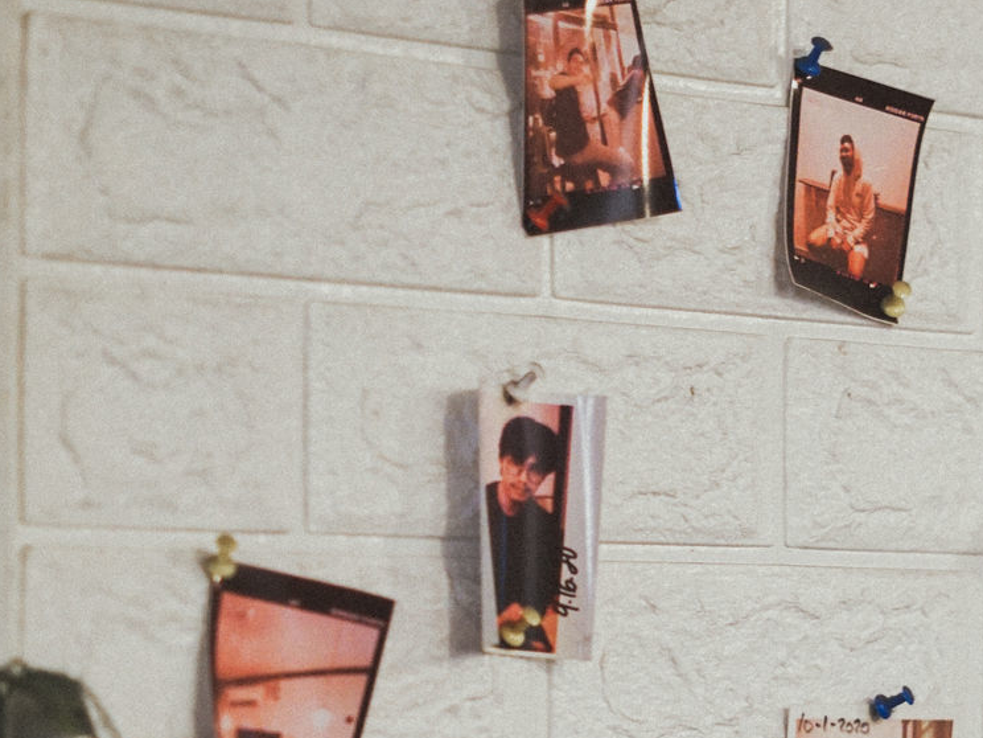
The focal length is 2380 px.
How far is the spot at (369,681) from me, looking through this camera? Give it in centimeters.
~77.1 cm.
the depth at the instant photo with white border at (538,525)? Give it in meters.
~0.789 m.
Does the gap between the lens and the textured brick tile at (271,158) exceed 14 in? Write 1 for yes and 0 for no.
1
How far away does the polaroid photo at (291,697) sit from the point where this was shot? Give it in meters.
~0.762 m.
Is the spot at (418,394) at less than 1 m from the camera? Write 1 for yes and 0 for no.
1
